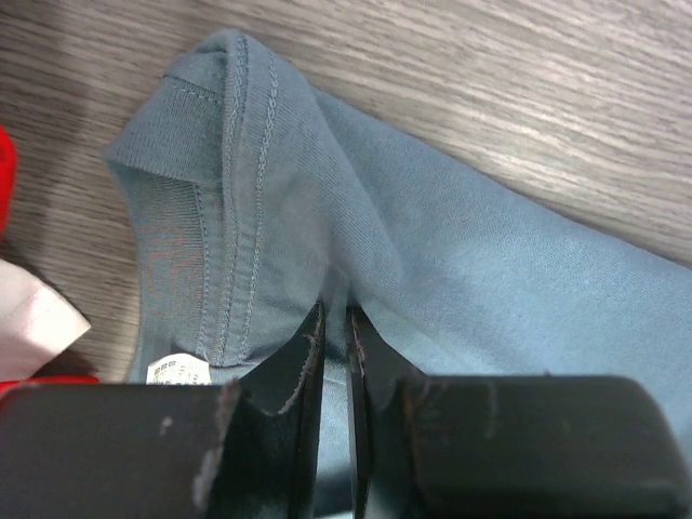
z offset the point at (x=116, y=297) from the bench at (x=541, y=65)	2 centimeters.
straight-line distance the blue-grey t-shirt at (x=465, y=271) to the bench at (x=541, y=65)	7 centimeters.
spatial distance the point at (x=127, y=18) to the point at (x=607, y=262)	17 centimeters.
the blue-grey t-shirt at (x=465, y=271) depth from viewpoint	16 centimeters.
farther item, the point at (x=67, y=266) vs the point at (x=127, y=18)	The point at (x=67, y=266).
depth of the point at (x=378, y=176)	14 centimeters.
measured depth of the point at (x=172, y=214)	14 centimeters.
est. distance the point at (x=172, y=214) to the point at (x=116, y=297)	4 centimeters.
